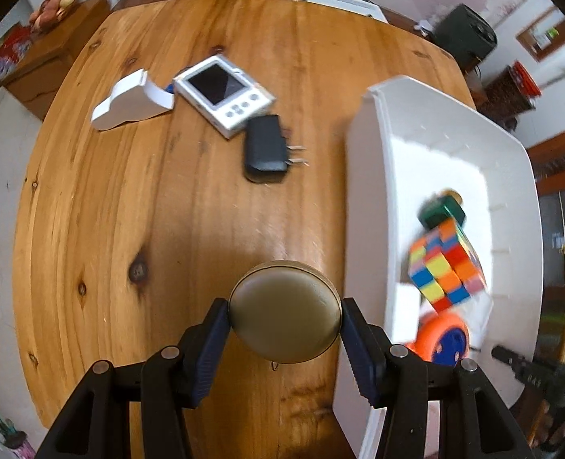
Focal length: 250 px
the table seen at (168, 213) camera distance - 8 inches.
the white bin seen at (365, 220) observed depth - 7 inches.
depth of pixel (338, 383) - 7 inches.
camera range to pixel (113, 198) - 8 inches.
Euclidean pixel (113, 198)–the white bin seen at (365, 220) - 9 inches.
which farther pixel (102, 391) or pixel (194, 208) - Pixel (194, 208).
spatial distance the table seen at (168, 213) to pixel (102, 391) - 7 inches.
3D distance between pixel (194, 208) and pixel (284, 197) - 3 inches.
